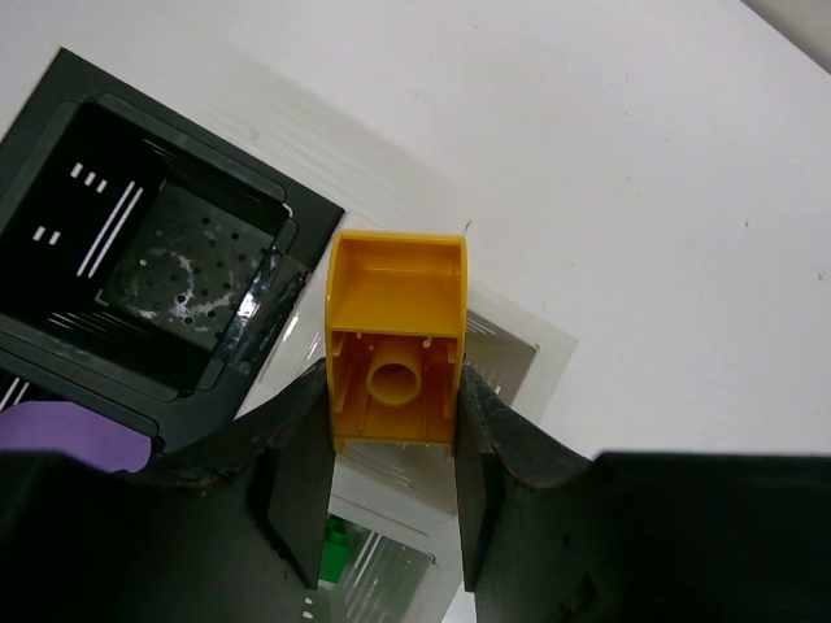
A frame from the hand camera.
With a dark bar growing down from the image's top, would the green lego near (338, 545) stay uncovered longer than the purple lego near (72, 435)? yes
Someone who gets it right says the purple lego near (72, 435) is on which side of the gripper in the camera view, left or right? left
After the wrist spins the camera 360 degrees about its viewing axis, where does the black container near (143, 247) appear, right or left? left
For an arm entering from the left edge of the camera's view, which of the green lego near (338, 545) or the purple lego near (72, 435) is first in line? the purple lego
